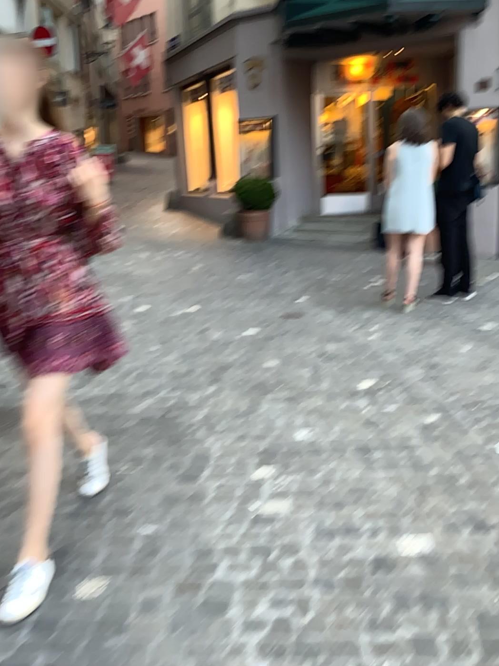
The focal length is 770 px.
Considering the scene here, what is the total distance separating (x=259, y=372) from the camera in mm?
4619

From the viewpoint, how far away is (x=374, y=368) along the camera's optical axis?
466 cm

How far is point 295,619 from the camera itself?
2.23 m

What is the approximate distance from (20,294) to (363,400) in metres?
2.09

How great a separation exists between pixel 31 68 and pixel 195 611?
68.7 inches

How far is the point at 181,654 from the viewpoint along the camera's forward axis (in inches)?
82.6

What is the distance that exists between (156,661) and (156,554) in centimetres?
56

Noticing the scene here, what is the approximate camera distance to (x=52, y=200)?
2522 millimetres

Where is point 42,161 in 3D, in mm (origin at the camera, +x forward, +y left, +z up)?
(2506, 682, 563)

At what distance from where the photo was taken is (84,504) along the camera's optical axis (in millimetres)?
2992

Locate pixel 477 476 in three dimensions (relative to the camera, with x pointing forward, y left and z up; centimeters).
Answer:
(311, -92, -58)

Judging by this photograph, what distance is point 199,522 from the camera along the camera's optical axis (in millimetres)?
2824

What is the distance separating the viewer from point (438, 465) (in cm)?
323

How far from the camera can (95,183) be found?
250 centimetres

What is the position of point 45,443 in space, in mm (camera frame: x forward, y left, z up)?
(2740, 719, -390)

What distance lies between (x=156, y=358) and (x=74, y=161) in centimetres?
253

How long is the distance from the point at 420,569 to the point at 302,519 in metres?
0.51
